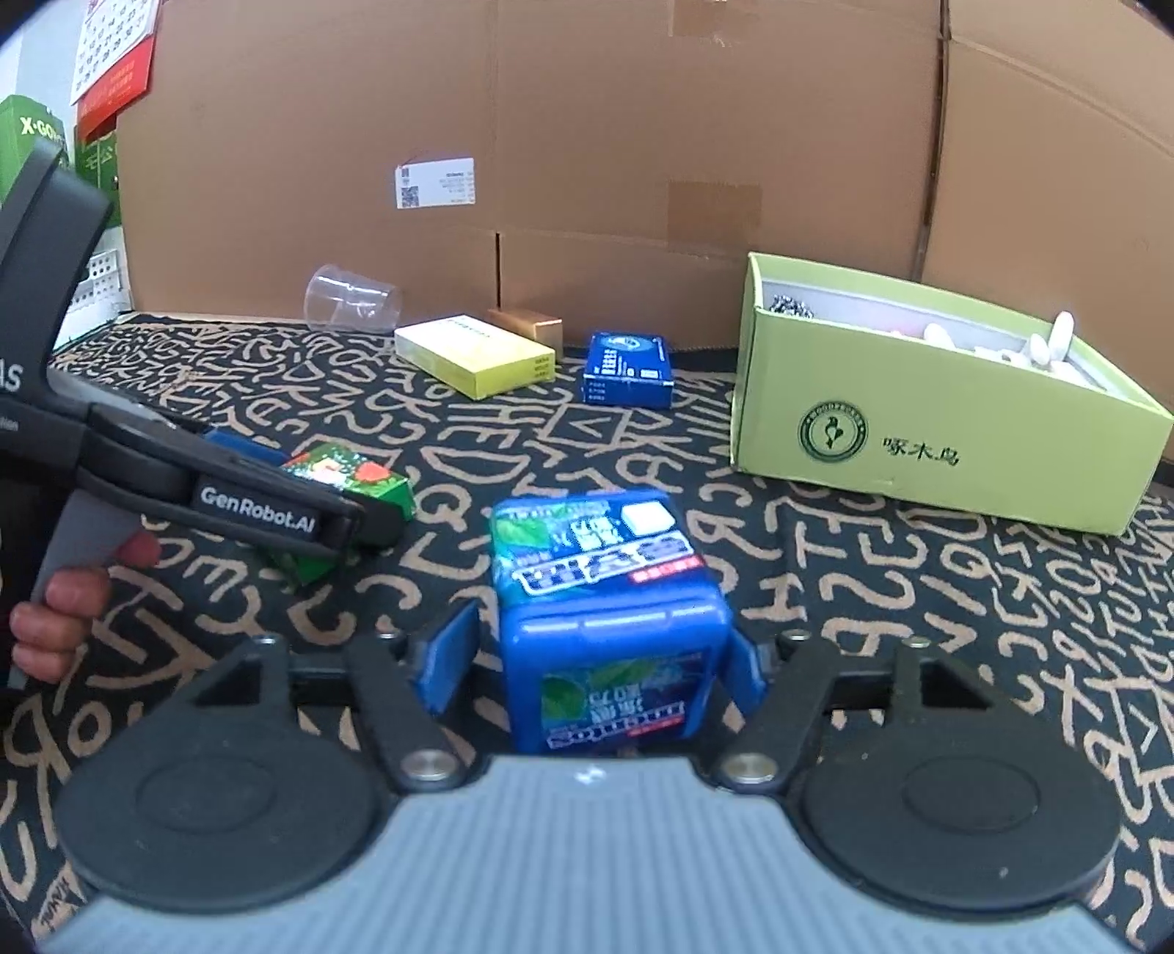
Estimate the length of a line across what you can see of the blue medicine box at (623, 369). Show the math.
Actual span ≈ 5.7 cm
Edges: (584, 367), (672, 373)
Span in the image = √((672 − 584)² + (373 − 367)²) = 88 px
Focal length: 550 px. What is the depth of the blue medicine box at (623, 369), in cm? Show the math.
Depth = focal length × actual span ÷ span in the image = 550 × 5.7 ÷ 88 = 35.6 cm
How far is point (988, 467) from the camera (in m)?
0.23
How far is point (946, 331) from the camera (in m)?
0.29
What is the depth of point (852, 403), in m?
0.24
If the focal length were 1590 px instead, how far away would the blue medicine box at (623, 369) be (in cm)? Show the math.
Depth = focal length × actual span ÷ span in the image = 1590 × 5.7 ÷ 88 = 103.0 cm
